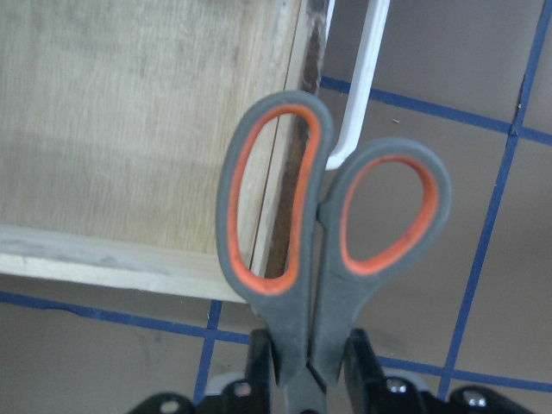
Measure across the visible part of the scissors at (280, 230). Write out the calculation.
Physical span: about 6.7 cm
Edge pixels: (218, 190), (375, 291)
Span in the image = sqrt((375 - 218)^2 + (291 - 190)^2) = 187 px
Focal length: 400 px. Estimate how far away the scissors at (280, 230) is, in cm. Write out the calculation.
Depth = focal length * physical span / span in the image = 400 * 6.7 / 187 = 14.3 cm
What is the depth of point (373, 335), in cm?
39.0
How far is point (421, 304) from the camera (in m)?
0.395
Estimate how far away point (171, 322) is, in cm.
37.9
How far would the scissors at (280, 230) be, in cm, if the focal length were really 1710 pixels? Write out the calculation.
Depth = focal length * physical span / span in the image = 1710 * 6.7 / 187 = 61.3 cm
